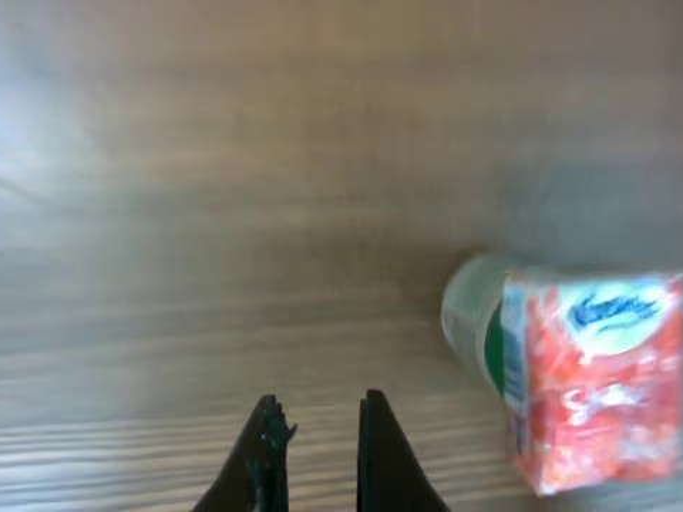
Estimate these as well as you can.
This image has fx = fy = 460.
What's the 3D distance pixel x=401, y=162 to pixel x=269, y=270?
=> Roughly 9.0 centimeters.
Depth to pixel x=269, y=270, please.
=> Roughly 24.3 centimeters.
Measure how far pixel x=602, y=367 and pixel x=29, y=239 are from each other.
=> Roughly 25.5 centimeters.
